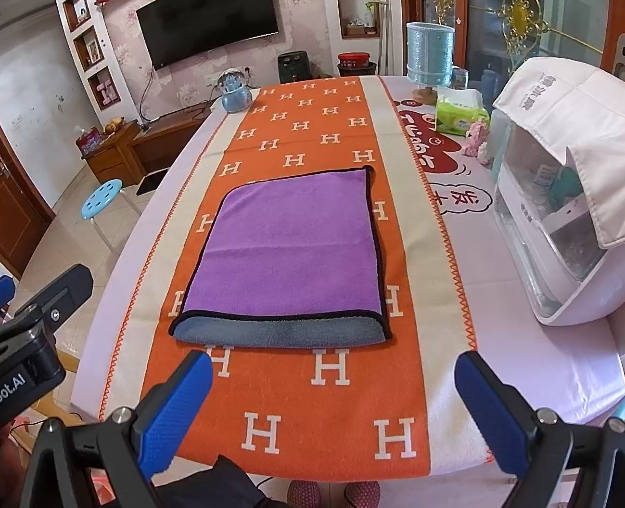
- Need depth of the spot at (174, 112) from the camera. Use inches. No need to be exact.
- 89 in
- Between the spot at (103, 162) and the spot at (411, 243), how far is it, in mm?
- 2762 mm
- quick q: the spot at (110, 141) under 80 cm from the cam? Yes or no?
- no
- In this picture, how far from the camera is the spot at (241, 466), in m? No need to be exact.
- 0.26 m
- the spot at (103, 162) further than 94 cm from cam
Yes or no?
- yes
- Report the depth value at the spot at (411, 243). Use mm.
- 423 mm
